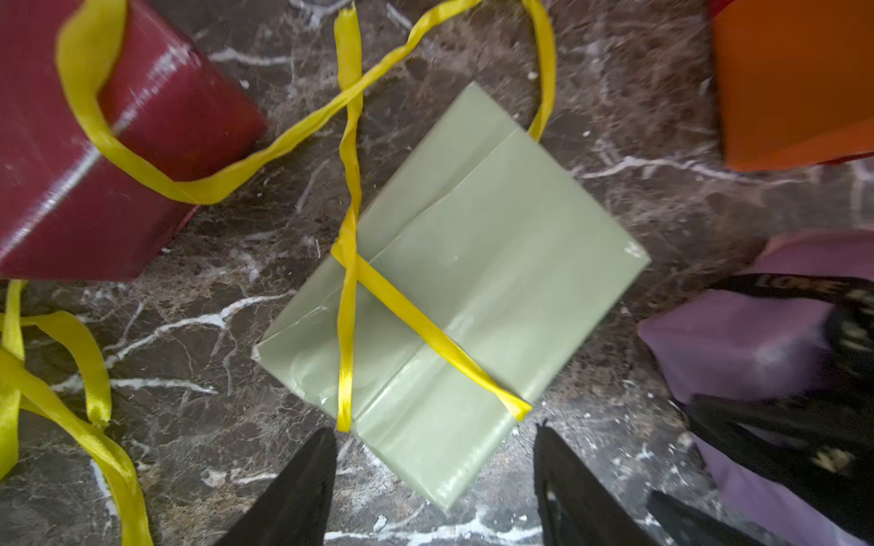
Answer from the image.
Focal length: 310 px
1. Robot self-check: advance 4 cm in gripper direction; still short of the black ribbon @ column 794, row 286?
Yes.
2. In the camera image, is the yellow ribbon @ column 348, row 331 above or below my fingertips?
Above.
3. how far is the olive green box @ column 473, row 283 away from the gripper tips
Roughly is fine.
8 cm.
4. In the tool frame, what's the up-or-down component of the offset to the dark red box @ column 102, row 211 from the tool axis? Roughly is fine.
4 cm up.
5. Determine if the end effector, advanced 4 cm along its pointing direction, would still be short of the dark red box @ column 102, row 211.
Yes.
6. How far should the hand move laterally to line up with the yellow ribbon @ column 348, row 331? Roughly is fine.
4 cm left.
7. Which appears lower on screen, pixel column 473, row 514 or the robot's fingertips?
Pixel column 473, row 514.
